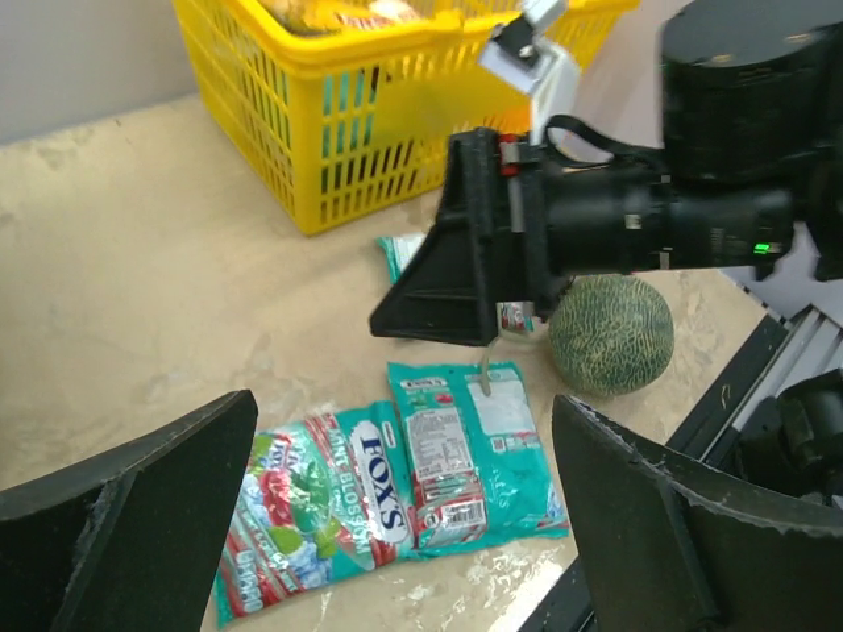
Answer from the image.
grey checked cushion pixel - grey checked cushion not found
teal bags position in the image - (397,487)
